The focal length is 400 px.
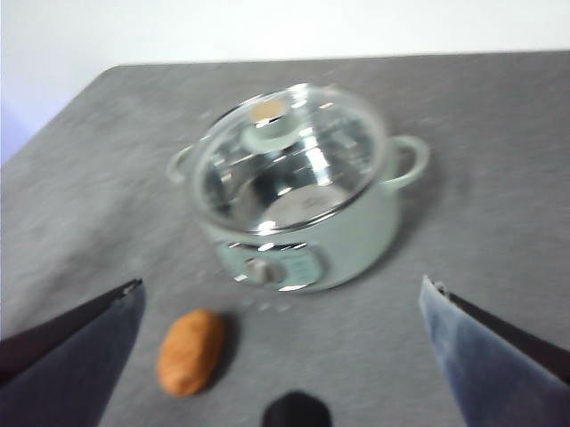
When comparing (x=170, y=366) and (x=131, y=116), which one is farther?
(x=131, y=116)

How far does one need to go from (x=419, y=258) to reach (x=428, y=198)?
0.09 meters

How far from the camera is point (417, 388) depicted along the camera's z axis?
386mm

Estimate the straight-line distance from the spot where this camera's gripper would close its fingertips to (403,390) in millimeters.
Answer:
313

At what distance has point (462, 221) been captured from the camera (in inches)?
19.42

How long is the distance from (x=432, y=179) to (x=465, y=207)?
6.3 centimetres

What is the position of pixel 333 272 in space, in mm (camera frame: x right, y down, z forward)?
(44, 65, 430)

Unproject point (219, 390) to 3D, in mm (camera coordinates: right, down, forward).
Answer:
(-79, 194, 437)

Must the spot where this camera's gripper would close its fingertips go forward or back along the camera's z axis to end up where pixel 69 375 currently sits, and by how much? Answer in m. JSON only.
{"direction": "back", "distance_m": 0.044}

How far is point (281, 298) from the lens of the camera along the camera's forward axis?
48.8 cm

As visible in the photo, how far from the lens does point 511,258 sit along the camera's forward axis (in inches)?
17.56

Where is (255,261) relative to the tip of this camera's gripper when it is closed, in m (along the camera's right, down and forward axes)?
(-0.038, 0.024, 0.274)

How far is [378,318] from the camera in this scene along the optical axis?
0.44m

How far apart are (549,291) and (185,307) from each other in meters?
0.41

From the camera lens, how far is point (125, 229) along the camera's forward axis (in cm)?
63.8

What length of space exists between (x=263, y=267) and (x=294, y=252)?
0.04 m

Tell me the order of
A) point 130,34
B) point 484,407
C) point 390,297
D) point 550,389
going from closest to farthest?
point 550,389
point 484,407
point 390,297
point 130,34

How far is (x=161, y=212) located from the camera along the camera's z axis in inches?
25.32

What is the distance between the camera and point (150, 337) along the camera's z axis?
502mm

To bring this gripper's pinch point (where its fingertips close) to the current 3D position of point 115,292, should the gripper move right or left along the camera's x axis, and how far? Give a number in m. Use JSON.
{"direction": "left", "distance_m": 0.050}

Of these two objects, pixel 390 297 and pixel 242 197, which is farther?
pixel 242 197

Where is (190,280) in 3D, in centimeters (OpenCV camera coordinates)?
(-13.8, 9.3, 54.1)

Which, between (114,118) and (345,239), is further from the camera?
(114,118)

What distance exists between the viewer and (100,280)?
1.906 feet

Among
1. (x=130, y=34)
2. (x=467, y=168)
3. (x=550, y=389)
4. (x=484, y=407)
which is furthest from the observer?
(x=130, y=34)

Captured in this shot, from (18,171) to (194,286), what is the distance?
0.56 m

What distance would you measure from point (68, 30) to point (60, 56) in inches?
4.25
